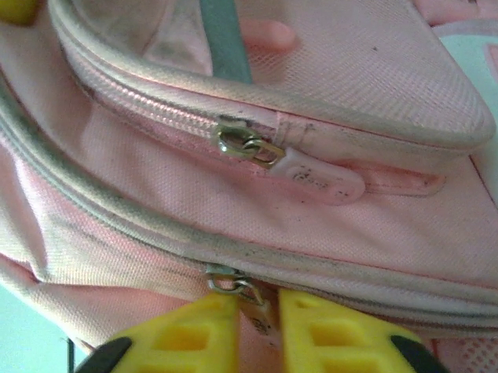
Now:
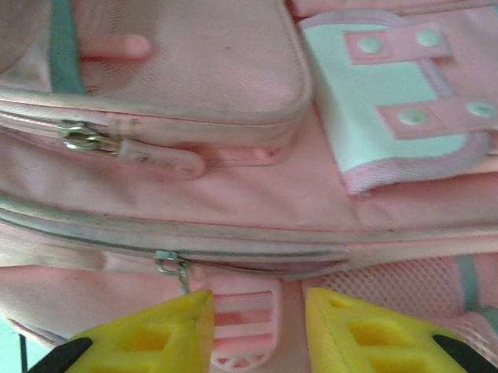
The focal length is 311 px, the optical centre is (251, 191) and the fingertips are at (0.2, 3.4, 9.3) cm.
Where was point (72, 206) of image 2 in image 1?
[212, 227]
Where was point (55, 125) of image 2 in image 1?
[209, 120]
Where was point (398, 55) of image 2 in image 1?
out of view
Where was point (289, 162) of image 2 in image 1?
[442, 196]
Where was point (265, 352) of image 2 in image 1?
out of view
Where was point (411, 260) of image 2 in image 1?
out of view
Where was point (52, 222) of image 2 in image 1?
[189, 246]
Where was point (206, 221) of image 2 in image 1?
[366, 262]
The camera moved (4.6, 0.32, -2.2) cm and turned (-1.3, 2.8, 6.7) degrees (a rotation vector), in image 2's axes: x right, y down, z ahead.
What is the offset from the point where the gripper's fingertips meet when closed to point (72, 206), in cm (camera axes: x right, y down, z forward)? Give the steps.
Same point in image 1: (212, 227)
Lens distortion: small
With the camera's turn undone = (212, 227) rotated by (1.3, -2.8, -6.7) degrees = (201, 225)
Parallax in x = 201 - 72 = 129 px
Pixels from centre = 201 - 251 = -50 px
Depth = (focal length * move right - pixels from centre * move ahead) / parallax = (311 * 4.6 - (-50) * (-2.2)) / 129 = (1430.6 - 110) / 129 = 1320.6 / 129 = 10.2 cm
Right of the camera = (x - centre x) * depth / focal length = (72 - 251) * 10.2 / 311 = -5.9 cm
Down from the camera = (y - centre y) * depth / focal length = (206 - 191) * 10.2 / 311 = 0.5 cm
From the fingertips = (right, down, depth) - fingertips = (-5.9, 0.5, 10.2) - (0.2, 3.4, 9.3) = (-6.1, -2.9, 0.9) cm
Between the fingers? no
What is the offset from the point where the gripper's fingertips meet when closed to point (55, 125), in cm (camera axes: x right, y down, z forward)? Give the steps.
Same point in image 1: (209, 120)
Lens distortion: small
With the camera's turn undone = (209, 120) rotated by (1.3, -2.8, -6.7) degrees = (185, 118)
Parallax in x = 185 - 55 = 130 px
Pixels from centre = 185 - 251 = -66 px
Depth = (focal length * move right - pixels from centre * move ahead) / parallax = (311 * 4.6 - (-66) * (-2.2)) / 130 = (1430.6 - 145.2) / 130 = 1285.4 / 130 = 9.9 cm
Right of the camera = (x - centre x) * depth / focal length = (55 - 251) * 9.9 / 311 = -6.2 cm
Down from the camera = (y - centre y) * depth / focal length = (125 - 191) * 9.9 / 311 = -2.1 cm
From the fingertips = (right, down, depth) - fingertips = (-6.2, -2.1, 9.9) - (0.2, 3.4, 9.3) = (-6.4, -5.5, 0.6) cm
Between the fingers? no
